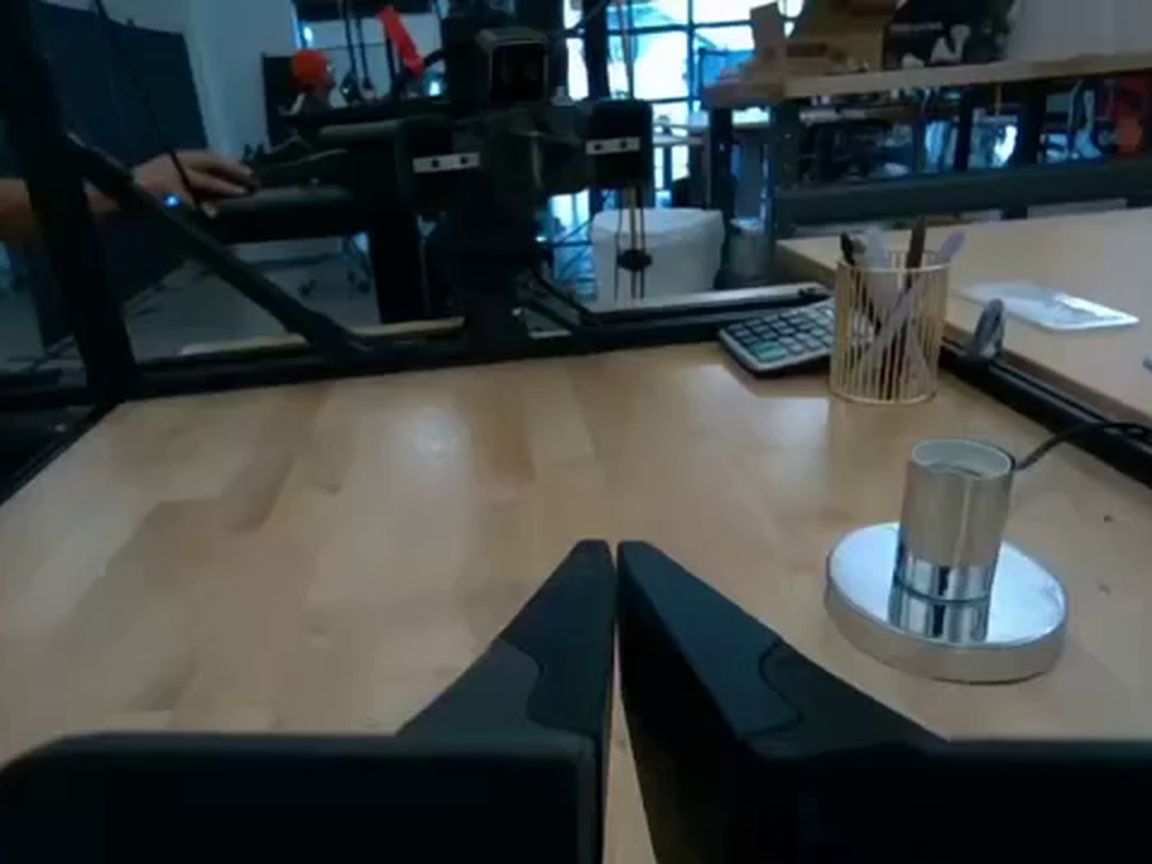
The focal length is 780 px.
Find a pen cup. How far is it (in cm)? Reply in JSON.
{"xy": [894, 298], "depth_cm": 55.6}
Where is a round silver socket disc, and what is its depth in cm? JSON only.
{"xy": [990, 639], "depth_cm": 31.8}
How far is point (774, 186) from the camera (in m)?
2.13
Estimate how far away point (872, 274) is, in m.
0.56
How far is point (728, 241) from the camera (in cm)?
259.7
